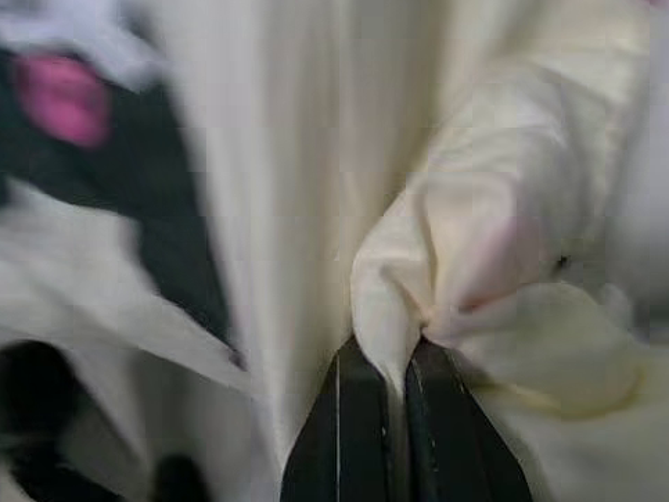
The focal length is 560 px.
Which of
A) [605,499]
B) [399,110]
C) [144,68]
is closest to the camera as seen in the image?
[605,499]

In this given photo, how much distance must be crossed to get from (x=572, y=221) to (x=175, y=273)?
0.522 feet

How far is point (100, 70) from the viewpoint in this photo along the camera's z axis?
0.221m

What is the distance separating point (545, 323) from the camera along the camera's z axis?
0.095 metres

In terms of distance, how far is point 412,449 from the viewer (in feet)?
0.245

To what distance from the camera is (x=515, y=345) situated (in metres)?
0.092

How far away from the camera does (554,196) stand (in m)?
0.103

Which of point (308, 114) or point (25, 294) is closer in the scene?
point (308, 114)

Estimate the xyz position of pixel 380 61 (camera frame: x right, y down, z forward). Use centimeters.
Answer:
(0.9, -3.5, 10.7)

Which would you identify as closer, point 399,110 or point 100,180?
point 399,110

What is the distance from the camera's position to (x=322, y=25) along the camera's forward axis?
0.327 ft

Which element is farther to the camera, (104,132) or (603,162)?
(104,132)

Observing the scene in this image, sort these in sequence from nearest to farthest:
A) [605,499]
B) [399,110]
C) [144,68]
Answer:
[605,499]
[399,110]
[144,68]

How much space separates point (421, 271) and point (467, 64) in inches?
2.12

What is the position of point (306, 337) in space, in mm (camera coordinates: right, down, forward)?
(-5, 15, 98)

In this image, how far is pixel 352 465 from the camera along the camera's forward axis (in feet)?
0.224

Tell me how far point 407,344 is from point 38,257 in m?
0.227

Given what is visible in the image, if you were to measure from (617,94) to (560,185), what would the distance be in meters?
0.038

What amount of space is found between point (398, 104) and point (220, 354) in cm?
16.1

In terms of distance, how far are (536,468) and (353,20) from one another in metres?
0.081

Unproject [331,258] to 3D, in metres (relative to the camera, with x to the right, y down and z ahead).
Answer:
(-0.001, 0.001, 0.102)

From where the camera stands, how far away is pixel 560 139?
4.30 inches

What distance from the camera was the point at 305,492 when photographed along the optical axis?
0.222ft
